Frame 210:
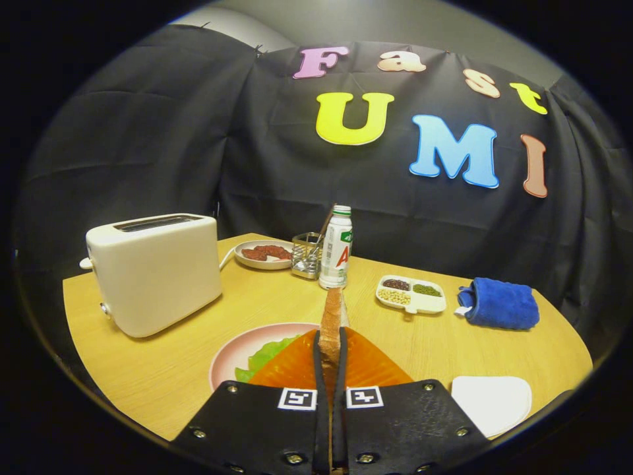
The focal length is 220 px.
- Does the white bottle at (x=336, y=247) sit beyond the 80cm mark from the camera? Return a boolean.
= false
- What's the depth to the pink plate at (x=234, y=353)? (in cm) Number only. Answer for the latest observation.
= 22.1
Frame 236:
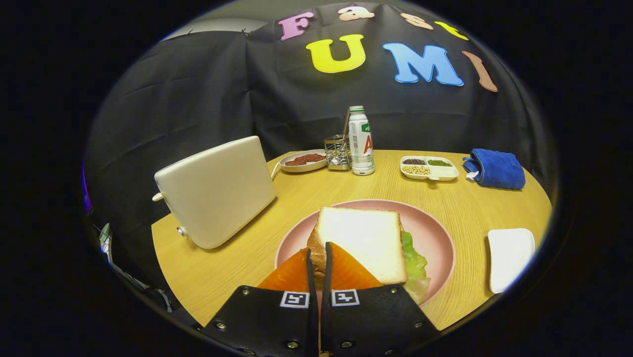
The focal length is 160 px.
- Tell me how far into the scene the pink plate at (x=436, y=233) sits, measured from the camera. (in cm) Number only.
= 16.6
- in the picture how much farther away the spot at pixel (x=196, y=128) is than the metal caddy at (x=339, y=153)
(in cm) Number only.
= 17.7
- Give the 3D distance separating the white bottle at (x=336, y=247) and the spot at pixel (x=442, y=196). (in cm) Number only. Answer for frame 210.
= 48.6
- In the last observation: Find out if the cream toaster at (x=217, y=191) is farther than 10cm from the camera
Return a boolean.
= true
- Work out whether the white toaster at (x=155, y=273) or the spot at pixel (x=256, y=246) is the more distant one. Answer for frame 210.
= spot at pixel (x=256, y=246)
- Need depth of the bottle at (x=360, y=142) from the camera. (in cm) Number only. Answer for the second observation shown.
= 38.5
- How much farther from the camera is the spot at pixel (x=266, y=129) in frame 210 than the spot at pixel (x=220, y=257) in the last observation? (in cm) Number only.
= 66.8
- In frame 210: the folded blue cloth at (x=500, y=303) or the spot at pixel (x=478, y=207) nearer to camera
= folded blue cloth at (x=500, y=303)
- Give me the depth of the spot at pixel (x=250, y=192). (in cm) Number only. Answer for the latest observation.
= 30.1
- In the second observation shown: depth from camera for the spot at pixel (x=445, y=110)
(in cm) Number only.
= 46.8
